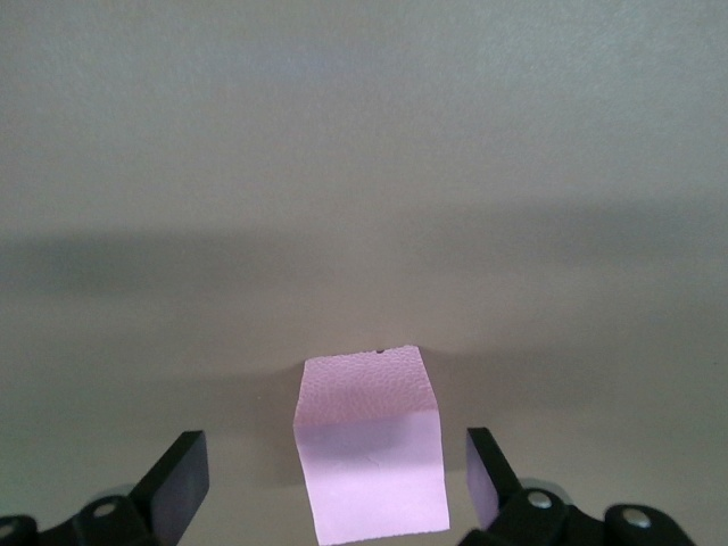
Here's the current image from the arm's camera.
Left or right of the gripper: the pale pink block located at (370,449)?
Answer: right
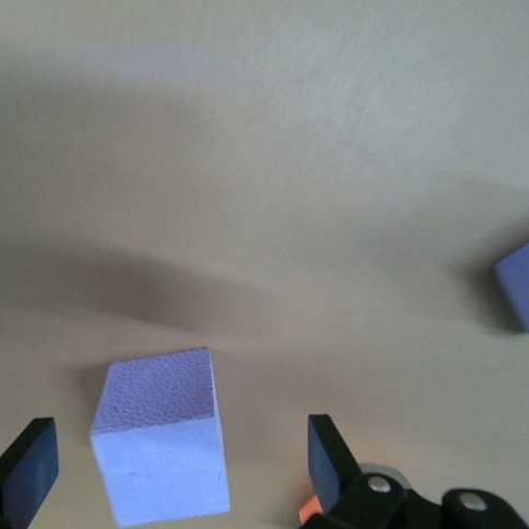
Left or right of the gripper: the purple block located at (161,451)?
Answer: left
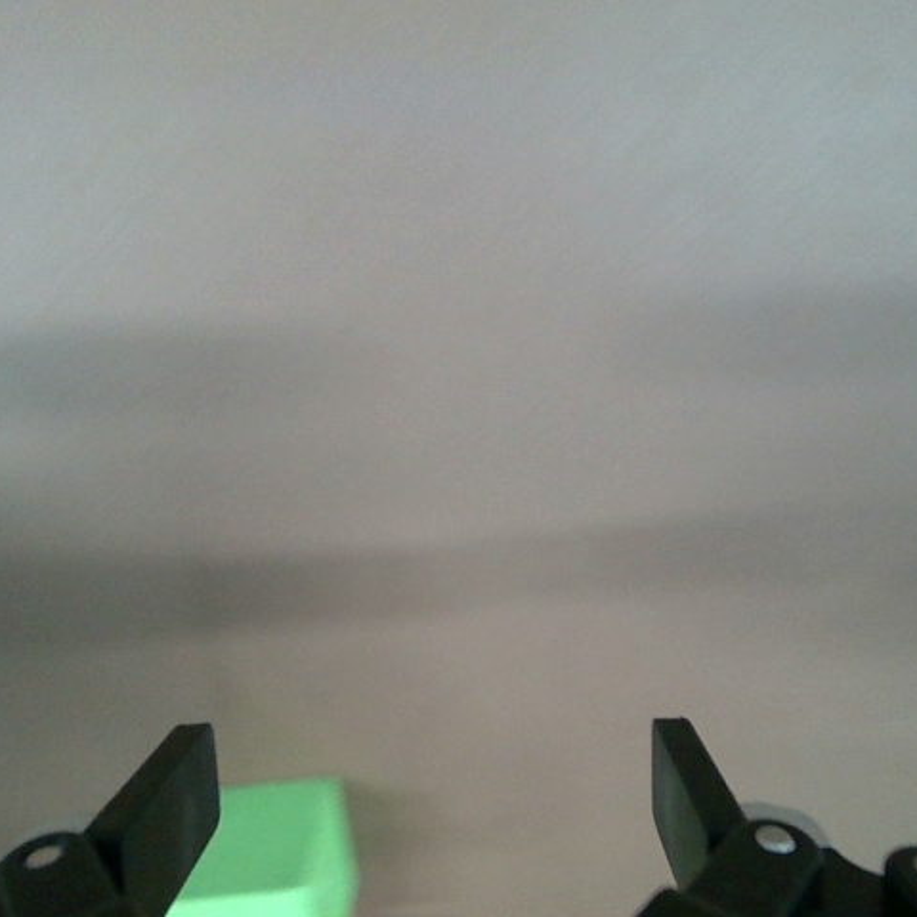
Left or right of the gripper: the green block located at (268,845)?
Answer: left
